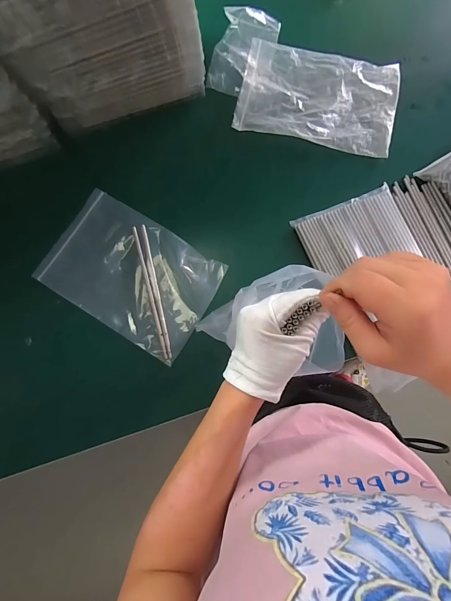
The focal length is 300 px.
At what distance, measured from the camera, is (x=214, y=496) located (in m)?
0.277

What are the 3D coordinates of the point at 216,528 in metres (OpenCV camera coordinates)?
(-0.008, 0.200, 0.267)

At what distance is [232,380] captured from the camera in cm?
29.1

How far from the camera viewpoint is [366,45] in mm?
620

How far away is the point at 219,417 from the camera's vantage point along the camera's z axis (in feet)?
0.931

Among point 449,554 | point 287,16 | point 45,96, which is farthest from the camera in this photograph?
point 287,16

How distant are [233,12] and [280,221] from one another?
1.282 ft

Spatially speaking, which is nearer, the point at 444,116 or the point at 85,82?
the point at 85,82

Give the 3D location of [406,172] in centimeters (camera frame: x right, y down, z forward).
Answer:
(32.7, -23.1, 54.9)

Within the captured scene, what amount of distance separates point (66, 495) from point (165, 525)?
1349 mm

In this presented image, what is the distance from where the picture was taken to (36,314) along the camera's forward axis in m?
1.072

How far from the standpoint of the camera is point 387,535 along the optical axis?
179mm

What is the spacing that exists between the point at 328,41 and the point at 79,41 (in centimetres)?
50.5

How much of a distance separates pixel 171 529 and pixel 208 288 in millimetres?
344

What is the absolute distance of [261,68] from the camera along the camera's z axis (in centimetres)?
58.0

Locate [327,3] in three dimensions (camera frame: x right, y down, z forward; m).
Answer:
(0.205, -0.594, 0.608)

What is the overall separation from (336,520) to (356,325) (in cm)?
12.9

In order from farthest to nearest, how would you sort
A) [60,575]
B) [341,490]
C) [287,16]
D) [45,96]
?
[60,575] > [287,16] > [45,96] > [341,490]

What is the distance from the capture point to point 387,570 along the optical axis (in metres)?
0.162

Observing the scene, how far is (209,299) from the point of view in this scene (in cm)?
52.3

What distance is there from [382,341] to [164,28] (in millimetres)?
525

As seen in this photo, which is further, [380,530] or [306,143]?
[306,143]

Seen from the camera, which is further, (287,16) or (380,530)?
(287,16)
